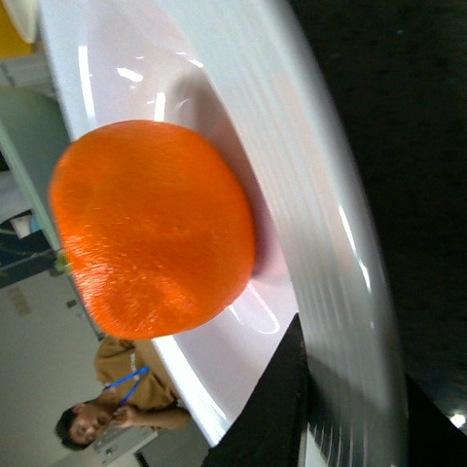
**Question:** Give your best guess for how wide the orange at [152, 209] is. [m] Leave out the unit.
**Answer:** 0.057

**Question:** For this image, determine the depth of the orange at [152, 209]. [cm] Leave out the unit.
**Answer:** 11.3

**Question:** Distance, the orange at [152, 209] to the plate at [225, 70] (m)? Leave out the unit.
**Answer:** 0.059

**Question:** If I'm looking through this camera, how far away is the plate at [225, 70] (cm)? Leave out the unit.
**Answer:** 6.5

